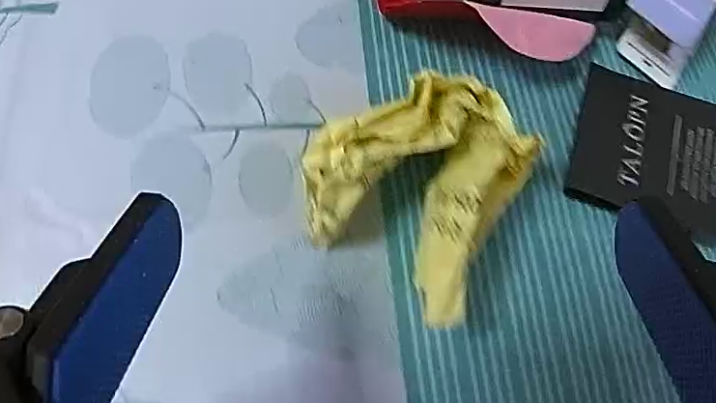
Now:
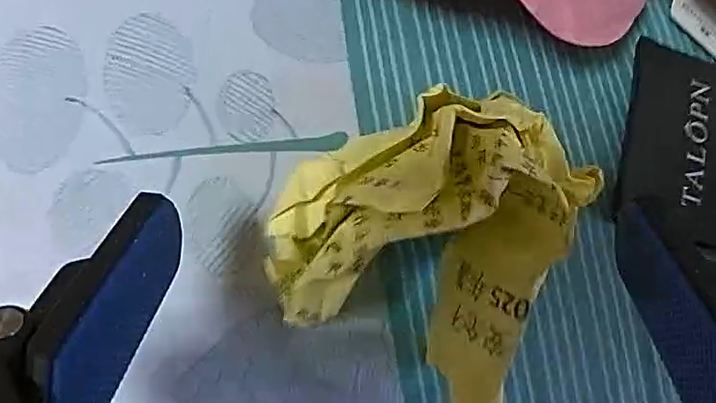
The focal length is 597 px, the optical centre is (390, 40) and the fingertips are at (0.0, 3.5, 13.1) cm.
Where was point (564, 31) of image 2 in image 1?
[521, 47]
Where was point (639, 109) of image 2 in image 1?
[586, 113]
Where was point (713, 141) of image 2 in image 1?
[650, 140]
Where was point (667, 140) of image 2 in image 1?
[609, 136]
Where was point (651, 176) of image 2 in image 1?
[595, 162]
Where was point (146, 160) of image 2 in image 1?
[213, 133]
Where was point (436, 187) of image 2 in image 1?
[417, 127]
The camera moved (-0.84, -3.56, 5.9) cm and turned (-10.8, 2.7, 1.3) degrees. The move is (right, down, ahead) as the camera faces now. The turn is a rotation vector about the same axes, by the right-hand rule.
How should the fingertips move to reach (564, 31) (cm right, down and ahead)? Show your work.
In image 1: (521, 47)
Lens distortion: small
With the camera's turn undone = (521, 47) rotated by (10.8, -2.7, -1.3) degrees = (492, -69)
Parallax in y = -69 - 31 = -100 px
Pixels from centre = -69 - 40 = -109 px
Depth = (focal length * move down - pixels from centre * move ahead) / parallax = (597 * (-3.56) - (-109) * 5.9) / (-100) = (-2125.32 - (-643.1)) / (-100) = -1482.22 / (-100) = 14.8 cm
Right of the camera: about 4.5 cm
Down from the camera: about -0.2 cm
Offset = (right, down, depth) - fingertips = (4.5, -0.2, 14.8) - (0.0, 3.5, 13.1) = (4.5, -3.7, 1.7) cm
Is that point where the fingertips would close? no
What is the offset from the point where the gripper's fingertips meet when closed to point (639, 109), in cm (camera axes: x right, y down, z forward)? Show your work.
In image 1: (586, 113)
Lens distortion: large, but it mostly cancels out here
With the camera's turn undone = (586, 113) rotated by (10.8, -2.7, -1.3) degrees = (555, -4)
Parallax in y = -4 - 109 = -113 px
Pixels from centre = -4 - 40 = -44 px
Depth = (focal length * move down - pixels from centre * move ahead) / parallax = (597 * (-3.56) - (-44) * 5.9) / (-113) = (-2125.32 - (-259.6)) / (-113) = -1865.72 / (-113) = 16.5 cm
Right of the camera: about 7.4 cm
Down from the camera: about 2.0 cm
Offset = (right, down, depth) - fingertips = (7.4, 2.0, 16.5) - (0.0, 3.5, 13.1) = (7.4, -1.5, 3.4) cm
Is that point where the fingertips would close? no
